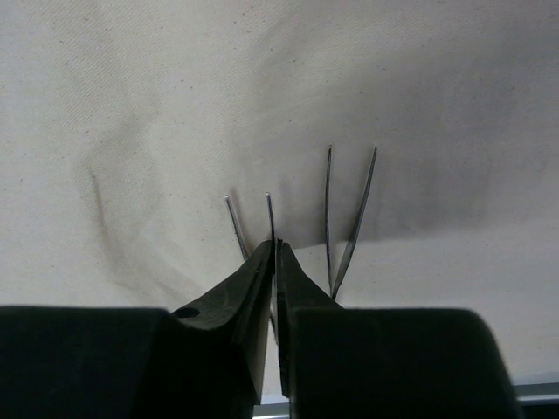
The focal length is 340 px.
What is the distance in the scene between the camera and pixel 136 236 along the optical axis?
0.502 feet

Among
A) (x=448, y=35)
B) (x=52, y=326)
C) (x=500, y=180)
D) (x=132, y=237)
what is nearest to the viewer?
(x=52, y=326)

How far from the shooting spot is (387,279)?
0.17m

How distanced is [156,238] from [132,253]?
17mm

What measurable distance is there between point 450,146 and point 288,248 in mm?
72

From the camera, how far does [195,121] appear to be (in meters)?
0.12

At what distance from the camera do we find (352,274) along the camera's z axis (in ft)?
0.54

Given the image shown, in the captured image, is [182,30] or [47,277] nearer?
[182,30]

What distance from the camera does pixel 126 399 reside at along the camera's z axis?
2.9 centimetres

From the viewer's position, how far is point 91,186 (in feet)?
0.45

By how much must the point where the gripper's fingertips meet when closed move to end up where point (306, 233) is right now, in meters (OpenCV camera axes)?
(0.014, -0.007, 0.001)

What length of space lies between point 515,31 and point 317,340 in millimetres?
118

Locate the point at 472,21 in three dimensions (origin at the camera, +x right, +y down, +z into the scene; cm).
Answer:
(5.6, -5.6, 10.2)

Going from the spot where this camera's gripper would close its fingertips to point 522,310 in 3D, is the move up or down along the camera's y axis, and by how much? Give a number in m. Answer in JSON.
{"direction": "down", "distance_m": 0.035}

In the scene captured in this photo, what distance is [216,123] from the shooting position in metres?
0.12

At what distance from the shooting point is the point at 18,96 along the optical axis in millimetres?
118

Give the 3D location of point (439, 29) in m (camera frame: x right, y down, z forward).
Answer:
(0.046, -0.054, 0.103)

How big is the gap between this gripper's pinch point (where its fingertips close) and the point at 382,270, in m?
0.05

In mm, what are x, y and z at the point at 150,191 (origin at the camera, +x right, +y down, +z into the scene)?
(-55, -7, 139)

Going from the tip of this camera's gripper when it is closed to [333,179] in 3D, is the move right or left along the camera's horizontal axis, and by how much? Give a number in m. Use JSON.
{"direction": "right", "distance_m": 0.023}

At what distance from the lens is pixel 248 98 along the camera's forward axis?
0.383 feet

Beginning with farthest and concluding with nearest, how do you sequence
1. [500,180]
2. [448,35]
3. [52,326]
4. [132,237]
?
[132,237]
[500,180]
[448,35]
[52,326]

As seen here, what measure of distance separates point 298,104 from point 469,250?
10.3 centimetres

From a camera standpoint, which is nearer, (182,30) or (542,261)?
(182,30)

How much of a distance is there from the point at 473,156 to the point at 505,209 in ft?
0.10

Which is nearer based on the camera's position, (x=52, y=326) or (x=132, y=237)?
(x=52, y=326)

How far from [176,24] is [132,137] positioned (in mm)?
44
